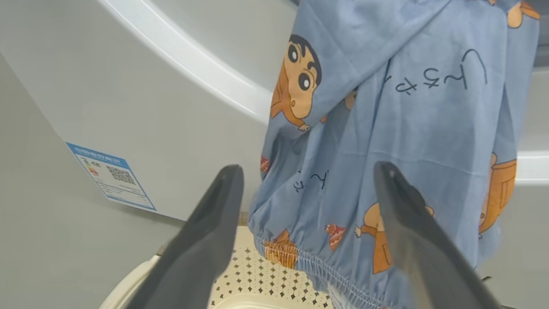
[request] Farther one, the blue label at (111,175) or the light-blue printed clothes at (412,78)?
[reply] The blue label lies farther out.
